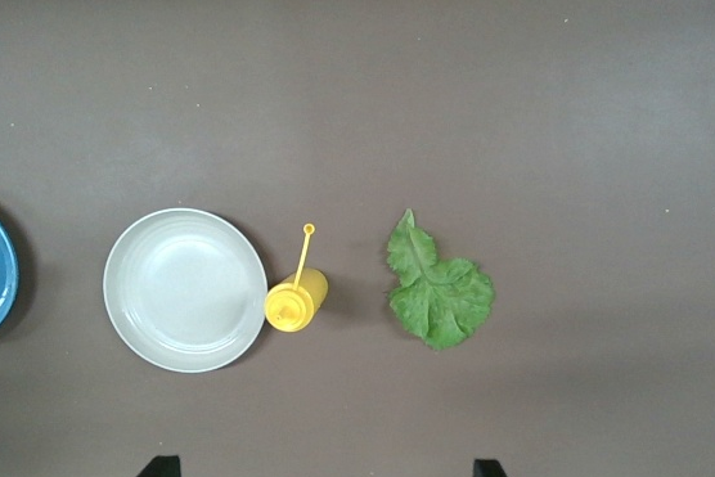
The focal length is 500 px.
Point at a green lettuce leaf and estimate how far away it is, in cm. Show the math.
Position in the image: (443, 297)
Endpoints: (388, 253), (476, 327)
Span in the image = √((476 - 388)² + (327 - 253)²) = 115 px
Actual span ≈ 14.0 cm
Distance = focal length × actual span / span in the image = 500 × 14.0 / 115 = 60.9 cm
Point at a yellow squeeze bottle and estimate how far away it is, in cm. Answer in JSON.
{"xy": [293, 301], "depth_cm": 45.8}
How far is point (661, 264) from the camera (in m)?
0.598
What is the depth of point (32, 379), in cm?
63.9
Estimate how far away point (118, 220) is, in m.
0.604
